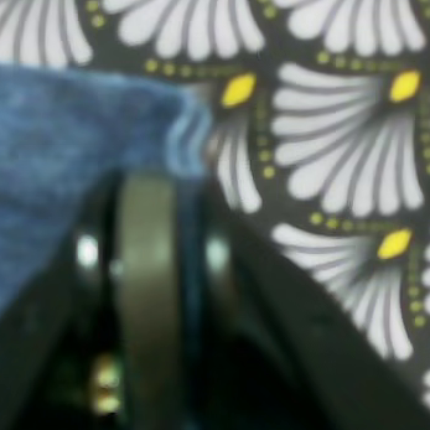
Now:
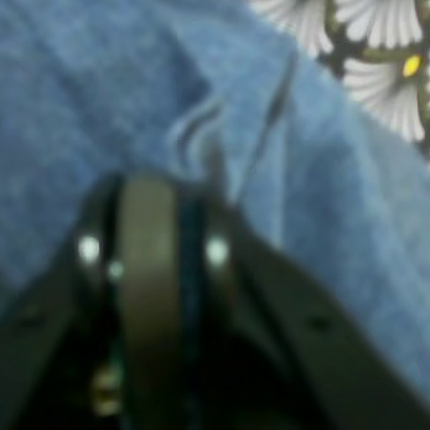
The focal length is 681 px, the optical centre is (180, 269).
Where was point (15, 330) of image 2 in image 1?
on the gripper
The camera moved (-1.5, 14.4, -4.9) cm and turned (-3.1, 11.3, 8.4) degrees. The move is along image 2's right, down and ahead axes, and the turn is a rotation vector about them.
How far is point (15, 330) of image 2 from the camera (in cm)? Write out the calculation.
In image 1: it moves with the camera, so can't triangulate
Estimated depth ≈ 8.4 cm
